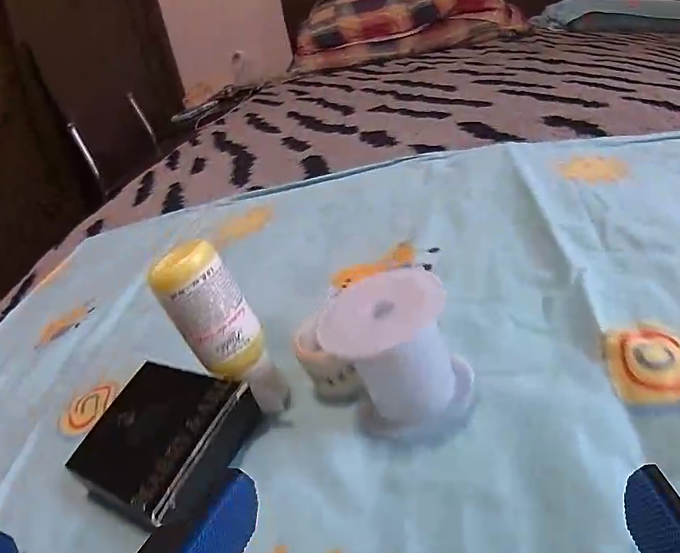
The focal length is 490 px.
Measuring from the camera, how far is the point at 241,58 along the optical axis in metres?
1.75

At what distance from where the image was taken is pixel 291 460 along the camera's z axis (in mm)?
177

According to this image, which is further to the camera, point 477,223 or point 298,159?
point 298,159

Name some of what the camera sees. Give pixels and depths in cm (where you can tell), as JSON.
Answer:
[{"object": "yellow bottle", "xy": [211, 309], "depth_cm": 18.8}, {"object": "flat black box", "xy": [167, 444], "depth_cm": 17.9}, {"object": "dark patterned blanket", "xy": [518, 89]}, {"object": "small paper cup", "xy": [326, 369]}, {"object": "white spool", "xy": [398, 353], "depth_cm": 15.2}]

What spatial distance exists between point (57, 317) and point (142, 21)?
1760 millimetres

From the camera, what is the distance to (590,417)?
0.14 metres

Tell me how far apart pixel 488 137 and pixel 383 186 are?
128 millimetres

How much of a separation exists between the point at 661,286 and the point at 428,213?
170 mm

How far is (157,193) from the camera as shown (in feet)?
2.16

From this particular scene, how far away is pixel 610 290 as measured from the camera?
0.639 ft

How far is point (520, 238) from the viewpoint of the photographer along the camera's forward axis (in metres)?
0.26

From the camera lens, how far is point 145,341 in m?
0.30

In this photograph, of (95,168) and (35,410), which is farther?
(95,168)

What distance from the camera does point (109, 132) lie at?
1.44 meters

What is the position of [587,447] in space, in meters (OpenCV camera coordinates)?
(0.078, 0.054, 0.135)

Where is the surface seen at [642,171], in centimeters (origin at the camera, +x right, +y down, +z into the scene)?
(20.7, -8.1, 29.4)

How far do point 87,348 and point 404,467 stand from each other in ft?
0.87

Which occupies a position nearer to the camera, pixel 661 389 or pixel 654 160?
pixel 661 389
